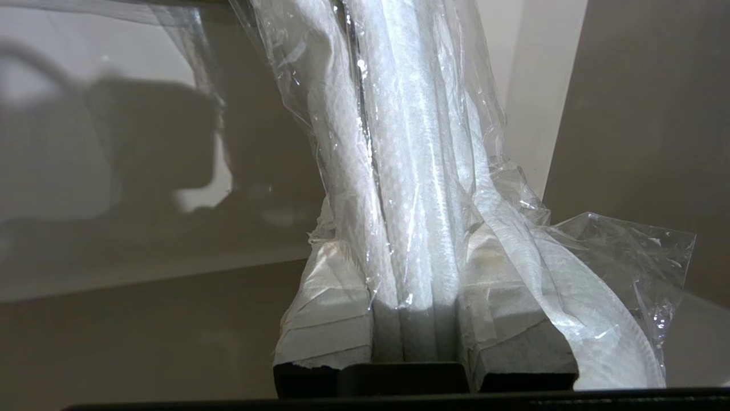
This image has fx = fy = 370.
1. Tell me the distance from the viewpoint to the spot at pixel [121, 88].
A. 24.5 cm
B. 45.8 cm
B. 45.8 cm
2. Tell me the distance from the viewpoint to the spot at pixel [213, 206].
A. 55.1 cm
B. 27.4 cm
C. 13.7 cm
A. 55.1 cm
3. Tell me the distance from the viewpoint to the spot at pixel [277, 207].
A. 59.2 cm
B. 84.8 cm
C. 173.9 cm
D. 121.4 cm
A. 59.2 cm
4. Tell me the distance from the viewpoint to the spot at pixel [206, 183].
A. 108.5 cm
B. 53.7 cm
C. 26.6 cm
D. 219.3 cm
B. 53.7 cm
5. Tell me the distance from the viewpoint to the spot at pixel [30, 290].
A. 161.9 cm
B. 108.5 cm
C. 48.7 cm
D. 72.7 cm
C. 48.7 cm
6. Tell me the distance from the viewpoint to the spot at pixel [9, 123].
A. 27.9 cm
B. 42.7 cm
B. 42.7 cm
